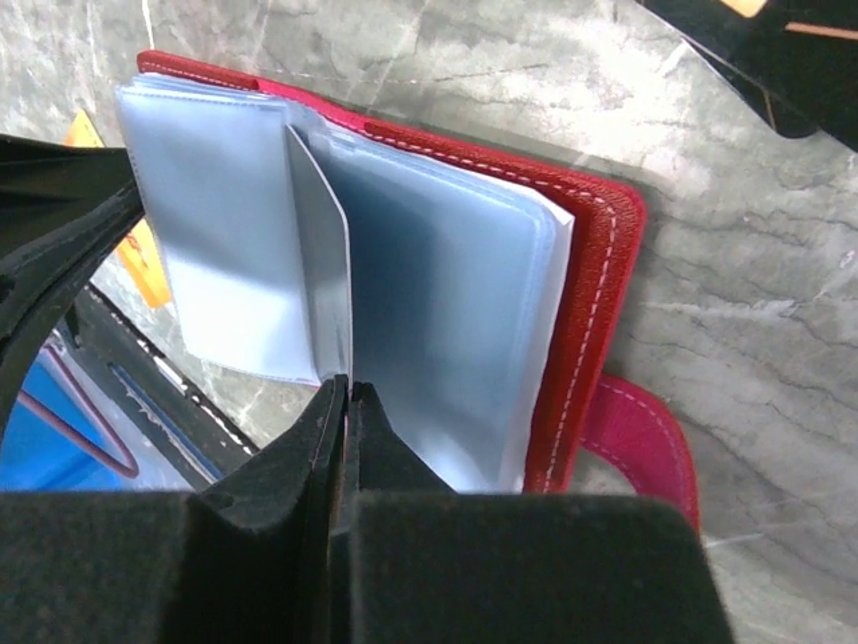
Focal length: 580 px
(1) What is the distance between the camera and the red card holder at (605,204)? Measure in cm.
Solution: 9.6
(2) is the gripper right of the dark credit card at (833,52)
Reply YES or NO.
Solution: NO
(3) Operator check: the red card holder left or right of TCP?
Solution: right
